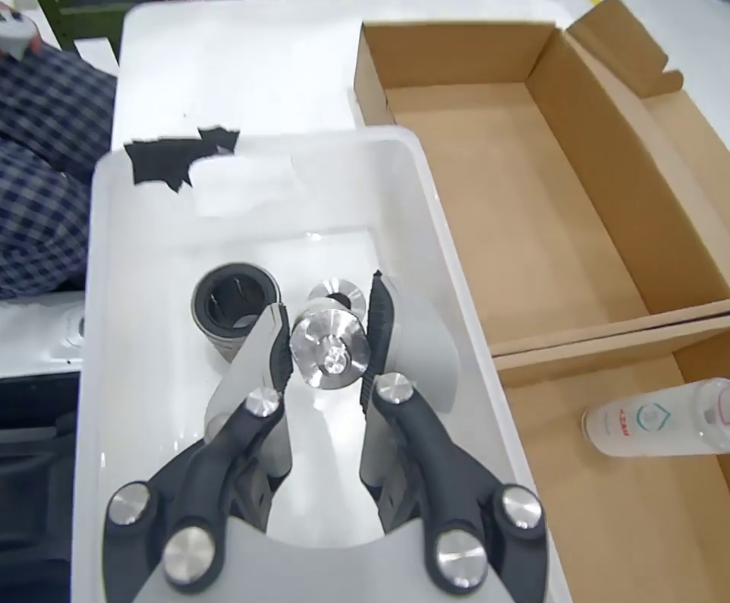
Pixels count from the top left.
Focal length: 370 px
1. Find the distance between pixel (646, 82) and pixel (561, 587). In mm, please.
roughly 574 millimeters
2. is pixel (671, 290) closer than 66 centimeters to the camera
yes
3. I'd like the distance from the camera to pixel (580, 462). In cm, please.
Its depth is about 26.3 centimeters.
